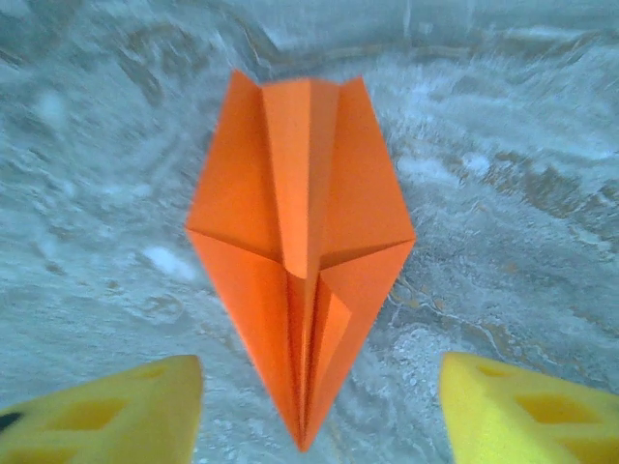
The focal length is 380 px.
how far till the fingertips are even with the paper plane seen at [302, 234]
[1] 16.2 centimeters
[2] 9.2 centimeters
[2]
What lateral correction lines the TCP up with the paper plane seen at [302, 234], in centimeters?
0.8 centimeters to the left.
